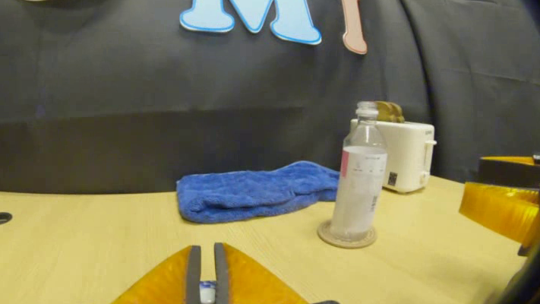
**Question:** At what distance from the camera does the point at (x=24, y=153) appear (mm)?
**Answer:** About 300 millimeters

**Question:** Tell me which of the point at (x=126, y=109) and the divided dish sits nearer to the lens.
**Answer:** This photo doesn't show any divided dish.

**Question:** How far is the toaster located at (x=408, y=154) located from the point at (x=260, y=178) (mm)?
**Answer:** About 336 millimeters

**Question:** How far would I have to move to get from the point at (x=23, y=267) to the point at (x=412, y=163) in a straight line (mm)?
**Answer:** About 684 millimeters

**Question:** How far into the scene is the bottle, counting from the camera (mm)?
**Answer:** About 290 millimeters

**Question:** Locate the towel with one point.
**Answer:** (x=257, y=191)

